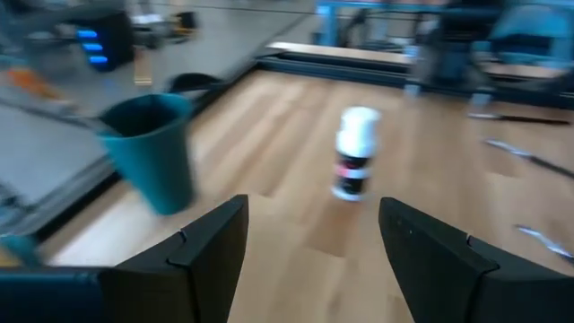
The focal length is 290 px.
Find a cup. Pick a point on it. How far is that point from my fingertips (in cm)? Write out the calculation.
Where the fingertips would meet: at (315, 214), depth ≈ 11.0 cm
Cup: at (154, 150), depth ≈ 24.3 cm
Forward = object depth - fingertip depth = 24.3 - 11.0 = 13.3 cm
Right of the fingertips ≈ -12.3 cm
Down from the fingertips ≈ -3.0 cm
Straight-line distance = sqrt(forward^2 + right^2 + down^2) = sqrt(13.3^2 + (-12.3)^2 + (-3.0)^2) = 18.4 cm
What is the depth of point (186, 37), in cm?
387.8
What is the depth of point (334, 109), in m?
0.473
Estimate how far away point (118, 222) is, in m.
0.302
